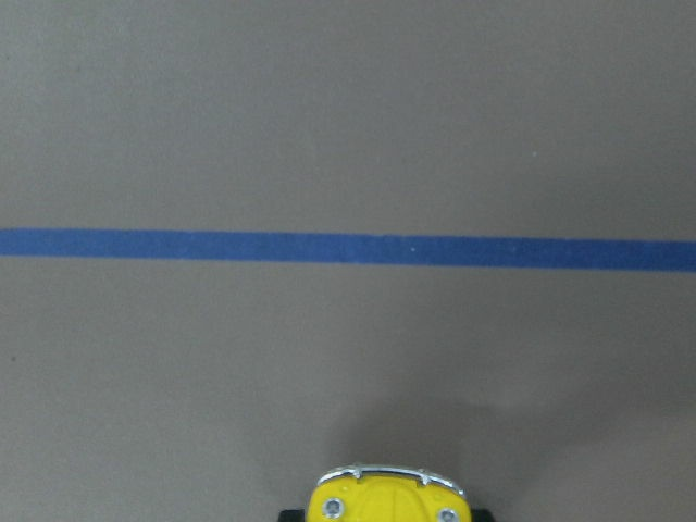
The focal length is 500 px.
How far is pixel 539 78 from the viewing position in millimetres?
173

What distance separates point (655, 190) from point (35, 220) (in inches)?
8.50

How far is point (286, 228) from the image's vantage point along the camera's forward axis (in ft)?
0.576

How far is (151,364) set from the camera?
17.6 centimetres

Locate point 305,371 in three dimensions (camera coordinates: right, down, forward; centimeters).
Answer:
(-1.5, 3.7, 17.3)

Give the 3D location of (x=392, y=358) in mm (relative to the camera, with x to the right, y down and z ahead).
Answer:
(15, 32, 171)

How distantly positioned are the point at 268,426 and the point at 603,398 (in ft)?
0.368

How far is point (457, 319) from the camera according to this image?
0.559 feet

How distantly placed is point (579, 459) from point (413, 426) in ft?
0.180

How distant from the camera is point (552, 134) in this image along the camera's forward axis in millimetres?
172

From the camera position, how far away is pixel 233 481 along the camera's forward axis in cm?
17.2

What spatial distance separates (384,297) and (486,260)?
1.45 inches

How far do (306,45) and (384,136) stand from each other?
0.043m

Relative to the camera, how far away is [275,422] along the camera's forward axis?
172 millimetres

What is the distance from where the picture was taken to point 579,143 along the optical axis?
0.171 metres

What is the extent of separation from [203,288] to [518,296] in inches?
4.24

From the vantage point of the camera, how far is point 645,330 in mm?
166

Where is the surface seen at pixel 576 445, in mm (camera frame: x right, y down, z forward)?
(75, 60, 166)
